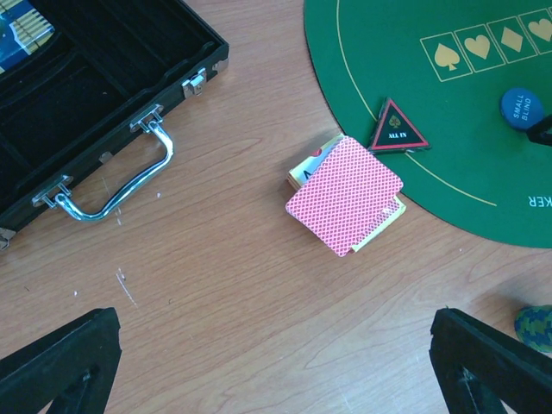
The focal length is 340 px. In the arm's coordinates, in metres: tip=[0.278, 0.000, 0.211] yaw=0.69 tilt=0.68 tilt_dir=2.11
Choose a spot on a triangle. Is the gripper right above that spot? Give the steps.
Triangle: pixel (395, 134)
Where the gripper would land: (246, 304)
Offset right in the image ≈ 0.141 m
Offset up in the image ≈ 0.160 m
Image right, in the arm's axes = (cos(yaw), sin(yaw)) = (cos(0.69), sin(0.69)) = (0.771, 0.637)
Image up, in the arm's axes = (-sin(yaw), cos(yaw)) = (-0.637, 0.771)
Move = offset right × image right + offset up × image up = 0.141 × (0.771, 0.637) + 0.160 × (-0.637, 0.771) = (0.007, 0.213) m
Goal = tip + move = (0.278, 0.000) + (0.007, 0.213) = (0.285, 0.213) m
Distance to move = √(0.007² + 0.213²) = 0.213 m
Lined up (within 0.02 m)? 0.213 ≥ 0.02, so no
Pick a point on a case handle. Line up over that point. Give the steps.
Case handle: pixel (153, 127)
Where the gripper would land: (246, 304)
Offset right in the image ≈ -0.084 m
Offset up in the image ≈ 0.147 m
Image right, in the arm's axes = (cos(yaw), sin(yaw)) = (cos(0.69), sin(0.69)) = (0.771, 0.637)
Image up, in the arm's axes = (-sin(yaw), cos(yaw)) = (-0.637, 0.771)
Move = offset right × image right + offset up × image up = -0.084 × (0.771, 0.637) + 0.147 × (-0.637, 0.771) = (-0.158, 0.060) m
Goal = tip + move = (0.278, 0.000) + (-0.158, 0.060) = (0.120, 0.060) m
Distance to move = √((-0.158)² + 0.060²) = 0.169 m
Already lined up (within 0.02 m)? 0.169 ≥ 0.02, so no
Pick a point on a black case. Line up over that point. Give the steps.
Black case: pixel (119, 62)
Where the gripper would land: (246, 304)
Offset right in the image ≈ -0.121 m
Offset up in the image ≈ 0.213 m
Image right, in the arm's axes = (cos(yaw), sin(yaw)) = (cos(0.69), sin(0.69)) = (0.771, 0.637)
Image up, in the arm's axes = (-sin(yaw), cos(yaw)) = (-0.637, 0.771)
Move = offset right × image right + offset up × image up = -0.121 × (0.771, 0.637) + 0.213 × (-0.637, 0.771) = (-0.229, 0.087) m
Goal = tip + move = (0.278, 0.000) + (-0.229, 0.087) = (0.049, 0.087) m
Distance to move = √((-0.229)² + 0.087²) = 0.245 m
Already lined up (within 0.02 m)? 0.245 ≥ 0.02, so no
